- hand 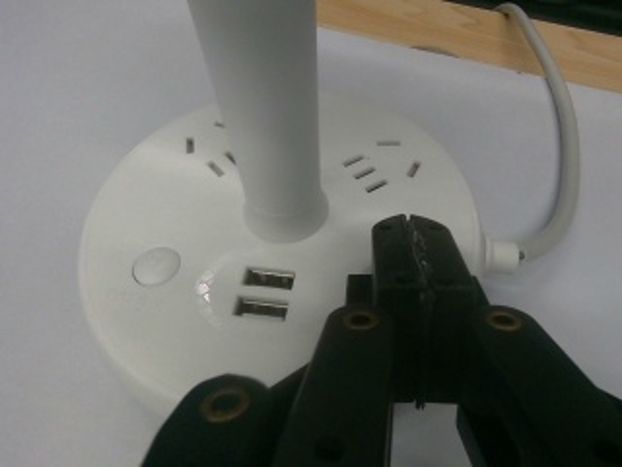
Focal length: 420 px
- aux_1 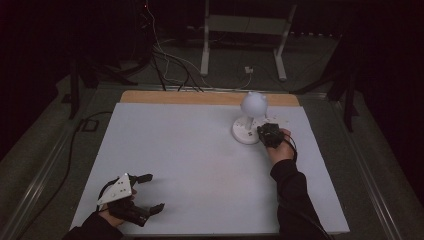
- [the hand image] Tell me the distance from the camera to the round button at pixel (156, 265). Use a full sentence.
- Relative to the camera, the round button at pixel (156, 265) sits at a depth of 113 millimetres.
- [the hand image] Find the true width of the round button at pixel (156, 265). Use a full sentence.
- The real width of the round button at pixel (156, 265) is roughly 13 millimetres.
